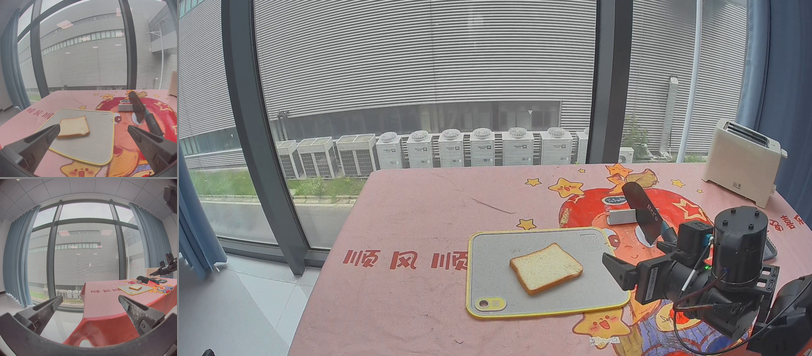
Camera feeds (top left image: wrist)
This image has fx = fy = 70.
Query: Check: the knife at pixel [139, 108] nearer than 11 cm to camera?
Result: no
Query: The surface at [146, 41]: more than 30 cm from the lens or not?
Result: yes
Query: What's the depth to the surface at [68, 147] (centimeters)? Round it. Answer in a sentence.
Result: The z-distance from the camera to the surface at [68, 147] is 16 cm.
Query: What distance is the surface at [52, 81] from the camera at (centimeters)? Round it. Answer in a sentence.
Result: Along the camera's viewing axis, the surface at [52, 81] is 128 cm out.
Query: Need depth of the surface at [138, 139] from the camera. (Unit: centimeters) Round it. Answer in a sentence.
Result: Seen from the camera, the surface at [138, 139] lies at a depth of 6 cm.
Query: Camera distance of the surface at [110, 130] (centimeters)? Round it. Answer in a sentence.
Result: Looking through the camera, the surface at [110, 130] is about 20 cm away.
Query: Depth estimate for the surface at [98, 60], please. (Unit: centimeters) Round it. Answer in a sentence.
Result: From the viewpoint of this photo, the surface at [98, 60] is 90 cm away.
